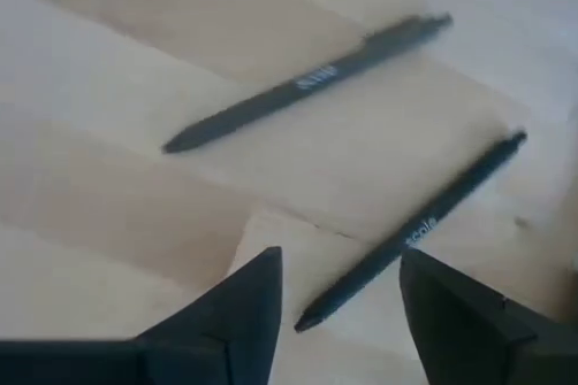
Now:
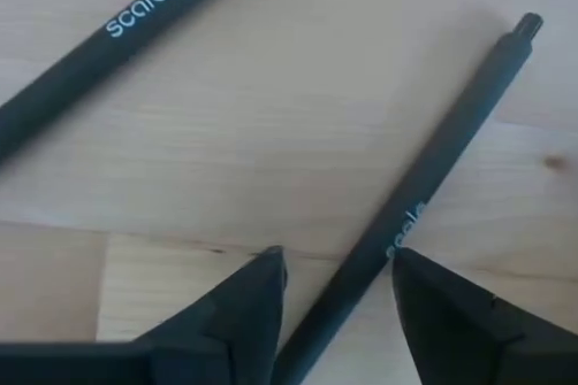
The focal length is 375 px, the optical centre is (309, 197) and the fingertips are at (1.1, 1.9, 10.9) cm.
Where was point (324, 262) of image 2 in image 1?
[362, 245]
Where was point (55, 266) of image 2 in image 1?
[221, 210]
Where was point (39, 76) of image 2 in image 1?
[247, 99]
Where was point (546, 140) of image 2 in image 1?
[515, 209]
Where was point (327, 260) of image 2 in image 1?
[364, 244]
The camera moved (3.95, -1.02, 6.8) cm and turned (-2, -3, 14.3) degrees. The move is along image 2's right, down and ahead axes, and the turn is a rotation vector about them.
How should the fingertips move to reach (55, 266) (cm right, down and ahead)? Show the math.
In image 1: (221, 210)
Lens distortion: small
With the camera's turn undone = (221, 210) rotated by (2, 3, -14.3) degrees = (246, 216)
Parallax in x = 246 − 55 = 191 px
Pixels from centre = 246 − 309 = -63 px
Depth = (focal length × move right − pixels from centre × move ahead) ÷ parallax = (375 × 3.95 − (-63) × 6.8) ÷ 191 = (1481.25 − (-428.4)) ÷ 191 = 1909.65 ÷ 191 = 10.0 cm
Right of the camera = (x − centre x) × depth ÷ focal length = (55 − 309) × 10.0 ÷ 375 = -6.8 cm
Down from the camera = (y − centre y) × depth ÷ focal length = (266 − 197) × 10.0 ÷ 375 = 1.8 cm
Offset = (right, down, depth) − fingertips = (-6.8, 1.8, 10.0) − (1.1, 1.9, 10.9) = (-7.9, -0.1, -0.9) cm
Between the fingers? no
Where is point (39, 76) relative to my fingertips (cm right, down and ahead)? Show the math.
In image 1: (247, 99)
Lens distortion: small
With the camera's turn undone = (247, 99) rotated by (2, 3, -14.3) degrees = (243, 102)
Parallax in x = 243 − 39 = 204 px
Pixels from centre = 243 − 309 = -66 px
Depth = (focal length × move right − pixels from centre × move ahead) ÷ parallax = (375 × 3.95 − (-66) × 6.8) ÷ 204 = (1481.25 − (-448.8)) ÷ 204 = 1930.05 ÷ 204 = 9.5 cm
Right of the camera = (x − centre x) × depth ÷ focal length = (39 − 309) × 9.5 ÷ 375 = -6.8 cm
Down from the camera = (y − centre y) × depth ÷ focal length = (76 − 197) × 9.5 ÷ 375 = -3.1 cm
Offset = (right, down, depth) − fingertips = (-6.8, -3.1, 9.5) − (1.1, 1.9, 10.9) = (-7.9, -5.0, -1.4) cm
Between the fingers? no
